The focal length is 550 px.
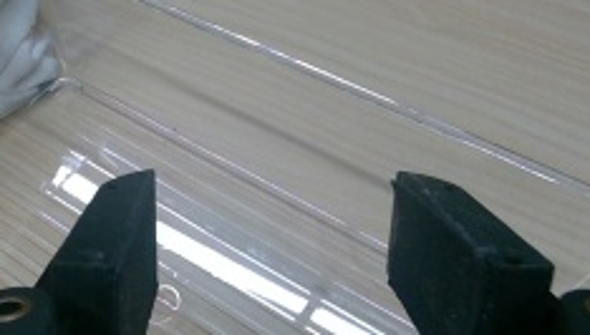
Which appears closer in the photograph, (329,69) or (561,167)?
(561,167)

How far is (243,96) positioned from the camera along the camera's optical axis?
11.45 inches

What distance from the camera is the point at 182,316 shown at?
0.214m

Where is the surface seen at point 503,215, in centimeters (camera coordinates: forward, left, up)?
(25.8, -9.2, -2.2)

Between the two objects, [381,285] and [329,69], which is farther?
[329,69]

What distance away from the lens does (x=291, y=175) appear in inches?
10.30

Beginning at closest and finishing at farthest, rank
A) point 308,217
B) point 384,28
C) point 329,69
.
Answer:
point 308,217 < point 329,69 < point 384,28

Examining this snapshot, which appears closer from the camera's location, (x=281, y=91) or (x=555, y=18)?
(x=281, y=91)

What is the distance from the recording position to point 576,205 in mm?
266

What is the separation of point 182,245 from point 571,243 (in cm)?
16.8

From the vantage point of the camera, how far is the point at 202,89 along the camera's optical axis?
0.958 feet

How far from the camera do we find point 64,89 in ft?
0.930

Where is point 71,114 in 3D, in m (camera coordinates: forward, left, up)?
(0.273, 0.116, 0.028)

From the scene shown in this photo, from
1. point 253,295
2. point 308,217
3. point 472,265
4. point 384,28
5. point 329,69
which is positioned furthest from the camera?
point 384,28

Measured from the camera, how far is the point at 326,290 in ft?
0.744

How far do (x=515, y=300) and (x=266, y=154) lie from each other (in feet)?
0.653

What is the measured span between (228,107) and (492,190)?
13.4 cm

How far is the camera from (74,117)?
27.2 centimetres

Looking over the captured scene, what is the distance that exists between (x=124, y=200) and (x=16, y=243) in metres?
0.168

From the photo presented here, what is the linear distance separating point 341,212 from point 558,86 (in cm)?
15.0

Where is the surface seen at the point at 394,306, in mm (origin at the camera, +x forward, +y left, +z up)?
(226, -39, -56)

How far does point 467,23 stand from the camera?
0.343m

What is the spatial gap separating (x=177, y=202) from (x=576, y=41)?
0.251m
